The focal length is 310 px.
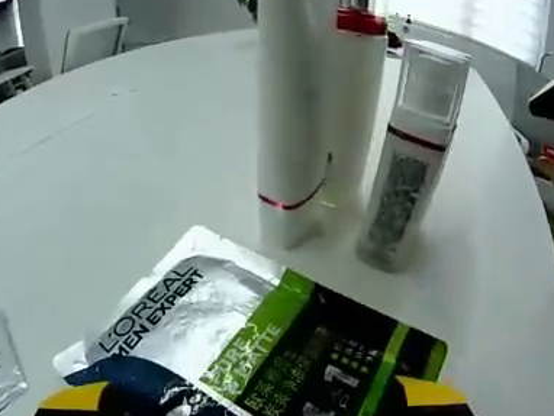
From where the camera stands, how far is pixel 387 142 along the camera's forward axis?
5.08 inches

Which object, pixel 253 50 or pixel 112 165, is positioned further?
pixel 253 50

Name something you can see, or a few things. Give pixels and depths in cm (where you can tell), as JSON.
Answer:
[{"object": "tall white tube", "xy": [292, 74], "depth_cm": 11.7}, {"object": "clear-capped bottle", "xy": [412, 154]}, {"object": "white desk", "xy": [73, 187], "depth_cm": 22.7}, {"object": "red-collared pump bottle", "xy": [357, 87], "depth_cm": 15.8}]

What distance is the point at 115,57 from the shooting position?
0.864 m

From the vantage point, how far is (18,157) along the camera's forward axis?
287 mm

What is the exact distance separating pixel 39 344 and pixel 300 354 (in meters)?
0.137

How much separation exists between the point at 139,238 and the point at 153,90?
1.178 feet

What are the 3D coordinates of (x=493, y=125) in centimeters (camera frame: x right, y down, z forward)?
(41.2, -16.9, 46.1)

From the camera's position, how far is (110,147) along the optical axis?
28.6cm

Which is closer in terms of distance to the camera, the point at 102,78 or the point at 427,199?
the point at 427,199

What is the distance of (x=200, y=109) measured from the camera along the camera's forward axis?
14.32 inches

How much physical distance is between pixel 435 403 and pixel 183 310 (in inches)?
4.65

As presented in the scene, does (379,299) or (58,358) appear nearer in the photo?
(58,358)

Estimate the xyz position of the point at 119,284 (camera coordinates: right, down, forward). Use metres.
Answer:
(-0.088, 0.042, 0.152)

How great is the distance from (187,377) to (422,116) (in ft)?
0.480

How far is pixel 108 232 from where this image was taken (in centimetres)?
18.5

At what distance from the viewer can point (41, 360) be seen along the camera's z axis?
0.108 metres

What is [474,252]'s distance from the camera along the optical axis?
0.187m
